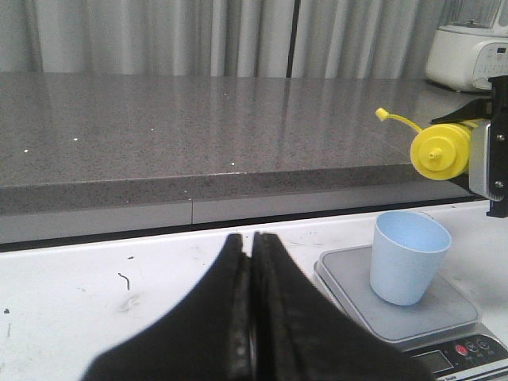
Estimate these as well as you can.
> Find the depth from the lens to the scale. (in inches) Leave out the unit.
16
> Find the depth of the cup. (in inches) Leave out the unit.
15
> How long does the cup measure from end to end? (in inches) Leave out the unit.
4
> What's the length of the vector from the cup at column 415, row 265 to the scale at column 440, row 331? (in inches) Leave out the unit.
3
